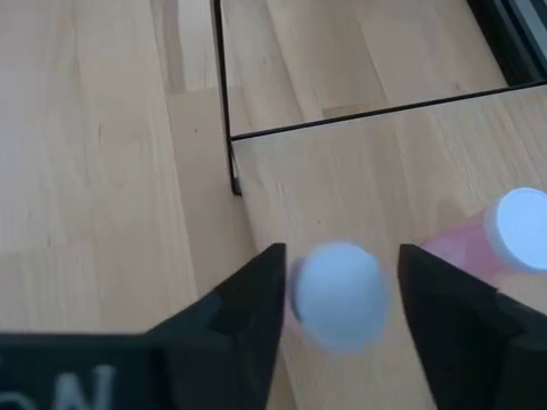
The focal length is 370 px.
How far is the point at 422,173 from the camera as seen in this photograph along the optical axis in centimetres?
17.8

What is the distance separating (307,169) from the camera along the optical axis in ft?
0.573

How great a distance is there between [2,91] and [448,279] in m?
0.261

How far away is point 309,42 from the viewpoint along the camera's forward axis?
10.14 inches

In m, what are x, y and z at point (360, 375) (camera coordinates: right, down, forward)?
(0.035, 0.069, 0.146)

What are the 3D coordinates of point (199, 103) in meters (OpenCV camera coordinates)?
(-0.045, -0.064, 0.235)

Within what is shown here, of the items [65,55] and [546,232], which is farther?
[65,55]

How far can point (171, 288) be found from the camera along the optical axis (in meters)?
0.197

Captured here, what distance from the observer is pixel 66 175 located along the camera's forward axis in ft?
0.703

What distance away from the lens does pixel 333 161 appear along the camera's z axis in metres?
0.177

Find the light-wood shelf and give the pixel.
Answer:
(400, 148)

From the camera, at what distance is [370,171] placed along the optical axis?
0.579 ft

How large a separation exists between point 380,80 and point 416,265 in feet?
0.636

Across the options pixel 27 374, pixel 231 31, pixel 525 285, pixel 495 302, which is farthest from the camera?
pixel 231 31

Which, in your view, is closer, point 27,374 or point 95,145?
point 27,374

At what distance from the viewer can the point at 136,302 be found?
194 mm

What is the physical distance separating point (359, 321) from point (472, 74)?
240 mm

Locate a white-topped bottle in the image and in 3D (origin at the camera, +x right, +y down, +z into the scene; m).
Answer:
(337, 294), at (0.018, 0.024, 0.100)

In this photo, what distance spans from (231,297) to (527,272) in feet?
0.309
